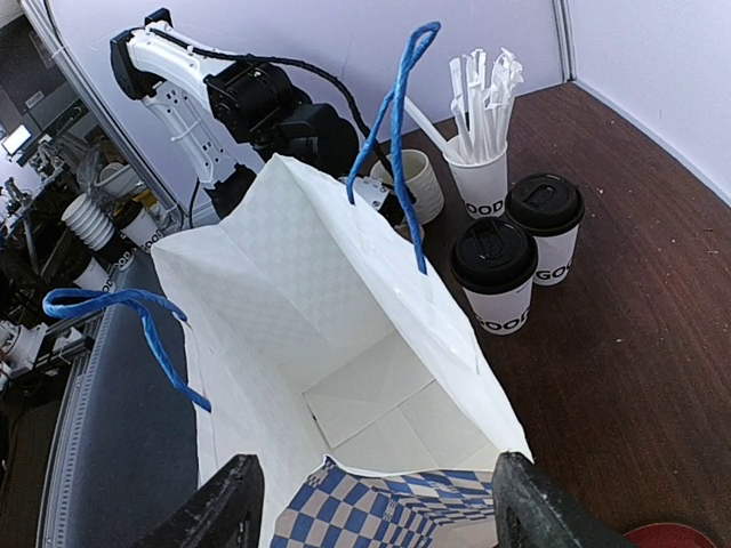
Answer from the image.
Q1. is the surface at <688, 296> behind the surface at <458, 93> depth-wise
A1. No

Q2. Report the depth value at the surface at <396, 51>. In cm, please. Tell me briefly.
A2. About 71.4 centimeters from the camera.

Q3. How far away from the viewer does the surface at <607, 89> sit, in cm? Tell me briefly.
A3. Roughly 65.6 centimeters from the viewpoint.

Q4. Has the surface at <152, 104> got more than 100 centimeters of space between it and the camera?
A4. No

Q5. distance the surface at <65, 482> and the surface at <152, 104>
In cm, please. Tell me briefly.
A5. Roughly 67.9 centimeters.

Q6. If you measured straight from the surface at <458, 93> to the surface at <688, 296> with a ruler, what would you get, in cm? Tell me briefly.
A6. Looks like 40.0 centimeters.

